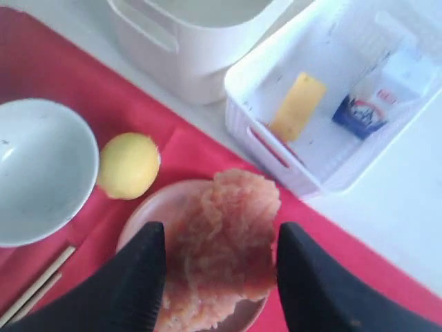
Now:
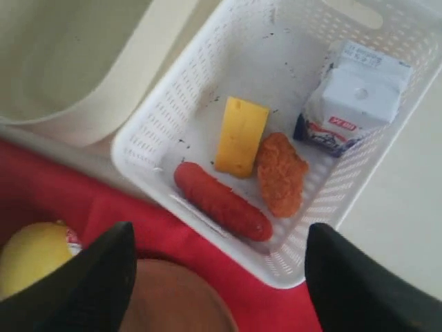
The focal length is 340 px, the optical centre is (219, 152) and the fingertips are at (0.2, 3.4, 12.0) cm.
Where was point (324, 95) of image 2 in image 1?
[382, 70]
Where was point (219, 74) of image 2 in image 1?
[287, 58]
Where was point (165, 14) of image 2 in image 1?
out of view
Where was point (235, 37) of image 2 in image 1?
[306, 34]
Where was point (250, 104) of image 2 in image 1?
[314, 80]
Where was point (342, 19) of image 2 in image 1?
[384, 37]
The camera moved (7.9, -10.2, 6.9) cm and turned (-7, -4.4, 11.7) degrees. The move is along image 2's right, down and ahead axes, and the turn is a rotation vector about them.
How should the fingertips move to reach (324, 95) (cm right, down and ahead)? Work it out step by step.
Same point in image 1: (382, 70)
Lens distortion: small
Without the rotation = (382, 70) rotated by (7, 4.4, -11.7) degrees = (397, -17)
Parallax in y = -17 − 95 = -112 px
Pixels from centre = -17 − 152 = -169 px
Depth = (focal length × move down − pixels from centre × move ahead) / parallax = (340 × (-10.2) − (-169) × 6.9) / (-112) = (-3468 − (-1166.1)) / (-112) = -2301.9 / (-112) = 20.6 cm
Right of the camera = (x − centre x) × depth / focal length = (324 − 219) × 20.6 / 340 = 6.4 cm
Down from the camera = (y − centre y) × depth / focal length = (95 − 152) × 20.6 / 340 = -3.5 cm
Offset = (right, down, depth) − fingertips = (6.4, -3.5, 20.6) − (0.2, 3.4, 12.0) = (6.2, -6.9, 8.6) cm
Would the fingertips close on that exact spot? no
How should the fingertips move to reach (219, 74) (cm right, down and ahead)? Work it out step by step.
Same point in image 1: (287, 58)
Lens distortion: small
Without the rotation = (287, 58) rotated by (7, 4.4, -11.7) degrees = (292, -6)
Parallax in y = -6 − 74 = -80 px
Pixels from centre = -6 − 152 = -158 px
Depth = (focal length × move down − pixels from centre × move ahead) / parallax = (340 × (-10.2) − (-158) × 6.9) / (-80) = (-3468 − (-1090.2)) / (-80) = -2377.8 / (-80) = 29.7 cm
Right of the camera = (x − centre x) × depth / focal length = (219 − 219) × 29.7 / 340 = 0.0 cm
Down from the camera = (y − centre y) × depth / focal length = (74 − 152) × 29.7 / 340 = -6.8 cm
Offset = (right, down, depth) − fingertips = (0.0, -6.8, 29.7) − (0.2, 3.4, 12.0) = (-0.2, -10.2, 17.7) cm
Would the fingertips close on that exact spot? no
